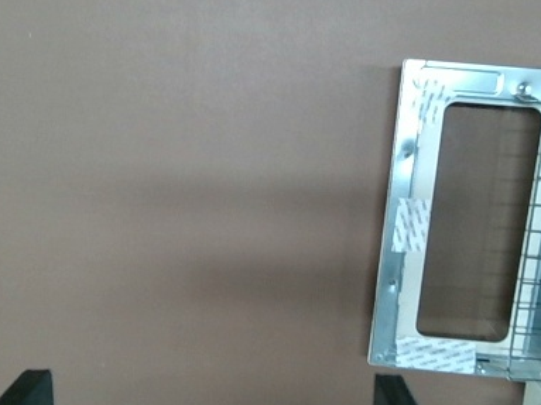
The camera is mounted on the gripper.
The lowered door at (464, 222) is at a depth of 54 centimeters.
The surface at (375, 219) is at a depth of 54 centimeters.
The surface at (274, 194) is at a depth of 54 centimeters.
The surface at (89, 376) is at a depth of 57 centimeters.
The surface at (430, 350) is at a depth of 53 centimeters.
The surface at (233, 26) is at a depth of 51 centimeters.
